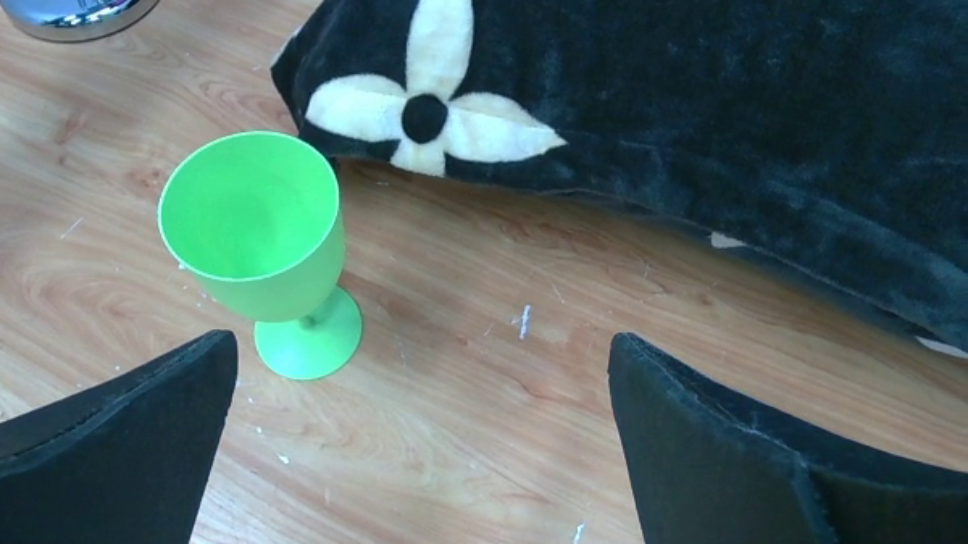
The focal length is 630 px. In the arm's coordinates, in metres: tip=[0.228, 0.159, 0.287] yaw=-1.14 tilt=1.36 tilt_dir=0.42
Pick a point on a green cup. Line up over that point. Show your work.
Green cup: pixel (249, 210)
Going straight down, the gripper lands at: (422, 505)
Gap right in the image ≈ -0.095 m
Gap up in the image ≈ 0.134 m
Image right, in the arm's axes = (cos(yaw), sin(yaw)) = (cos(-1.14), sin(-1.14)) = (0.418, -0.909)
Image up, in the arm's axes = (-sin(yaw), cos(yaw)) = (0.909, 0.418)
Move = gap right * image right + gap up * image up = -0.095 * (0.418, -0.909) + 0.134 * (0.909, 0.418) = (0.082, 0.142) m
New position = tip + move = (0.228, 0.159) + (0.082, 0.142) = (0.310, 0.301) m
Length of the move = sqrt(0.082^2 + 0.142^2) = 0.164 m
Lined up to begin with (within 0.02 m)? 0.164 >= 0.02, so no
